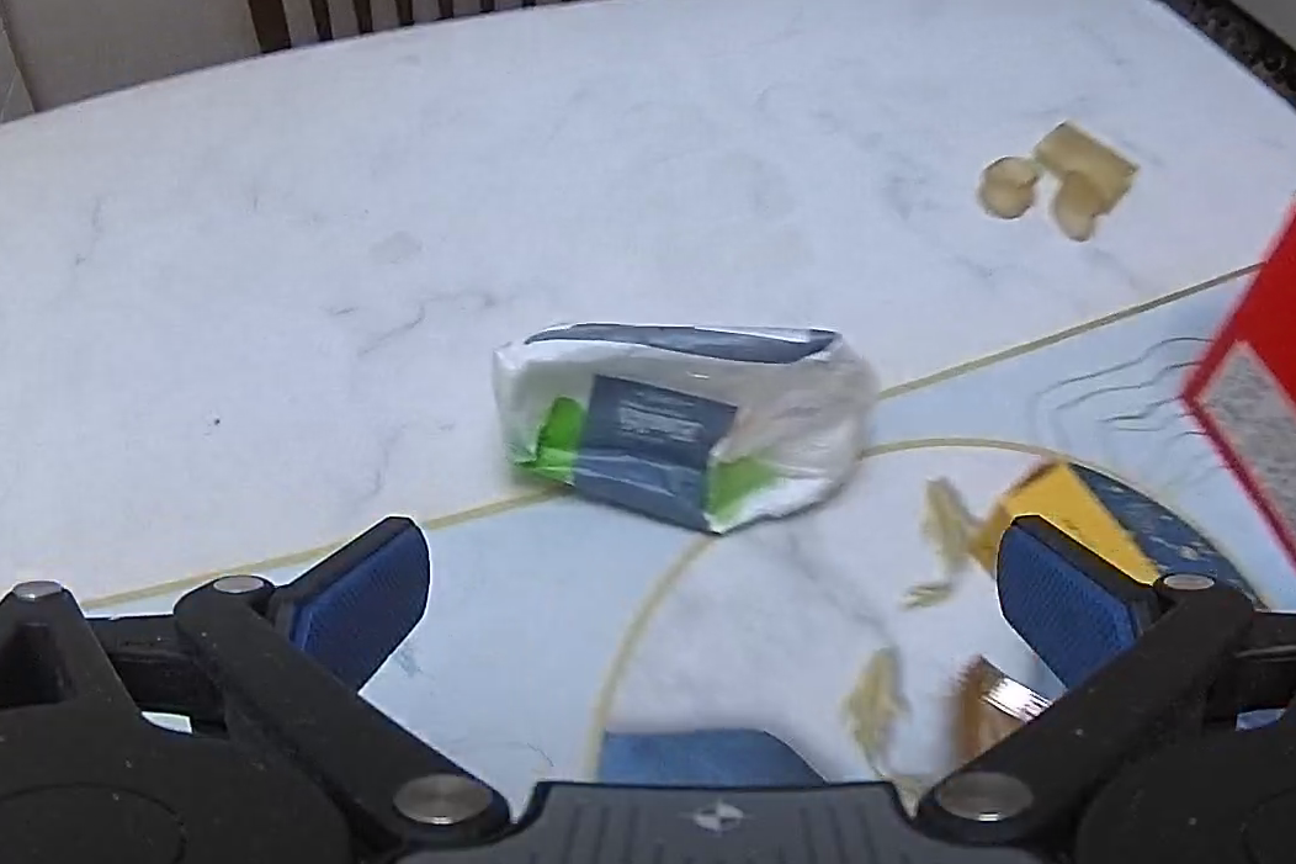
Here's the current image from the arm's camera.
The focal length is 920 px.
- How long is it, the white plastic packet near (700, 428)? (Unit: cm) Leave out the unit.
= 11.4
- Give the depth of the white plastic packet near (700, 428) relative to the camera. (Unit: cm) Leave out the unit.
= 27.4
